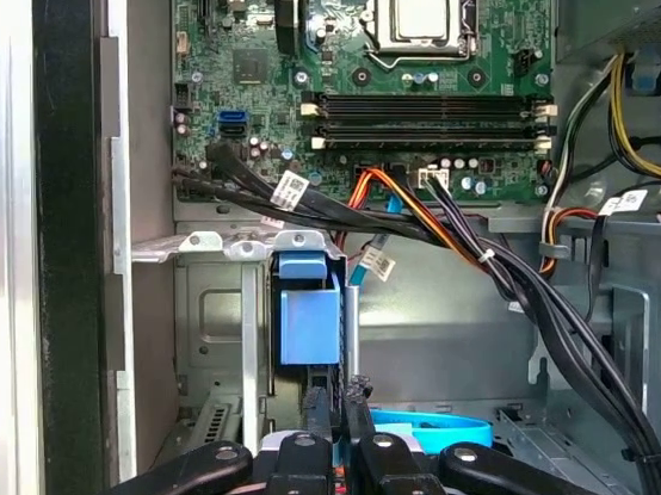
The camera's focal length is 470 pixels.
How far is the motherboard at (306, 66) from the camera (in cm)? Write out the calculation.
Real size ≈ 24.5 cm
Edges: (174, 66), (550, 66)
Size in the image = 550 − 174 = 376 px
Depth = focal length × real size / size in the image = 470 × 24.5 / 376 = 30.6 cm
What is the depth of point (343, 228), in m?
0.250
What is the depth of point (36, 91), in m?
0.145
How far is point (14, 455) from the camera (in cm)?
32.7
